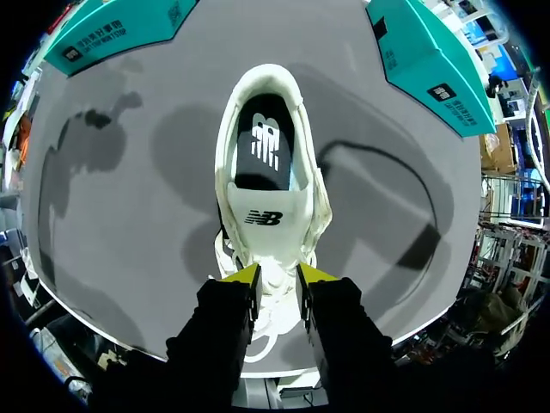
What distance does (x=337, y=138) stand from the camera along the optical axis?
239 millimetres

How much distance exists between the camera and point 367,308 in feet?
0.900

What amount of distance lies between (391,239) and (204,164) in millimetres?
317

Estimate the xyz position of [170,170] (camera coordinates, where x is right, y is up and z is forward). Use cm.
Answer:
(-13.8, 3.6, 20.6)

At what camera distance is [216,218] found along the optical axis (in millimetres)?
220

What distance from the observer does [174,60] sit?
190 mm

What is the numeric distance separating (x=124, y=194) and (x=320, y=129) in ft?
0.971

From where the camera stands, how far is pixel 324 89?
0.232 meters

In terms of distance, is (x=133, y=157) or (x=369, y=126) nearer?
(x=133, y=157)

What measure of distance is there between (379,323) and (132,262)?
1.610ft

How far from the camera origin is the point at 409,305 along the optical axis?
0.304m

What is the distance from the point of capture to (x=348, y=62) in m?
0.235

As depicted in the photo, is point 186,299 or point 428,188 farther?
point 428,188

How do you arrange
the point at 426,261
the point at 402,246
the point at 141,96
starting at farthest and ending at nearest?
the point at 426,261 > the point at 402,246 > the point at 141,96

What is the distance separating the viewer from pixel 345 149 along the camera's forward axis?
9.54 inches

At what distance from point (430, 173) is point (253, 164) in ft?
1.177

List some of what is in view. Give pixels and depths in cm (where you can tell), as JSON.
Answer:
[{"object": "tongue", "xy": [262, 225]}, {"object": "dark insole", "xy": [265, 143], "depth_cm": 18.3}]

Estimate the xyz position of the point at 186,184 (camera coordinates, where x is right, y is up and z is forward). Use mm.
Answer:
(-114, 18, 211)
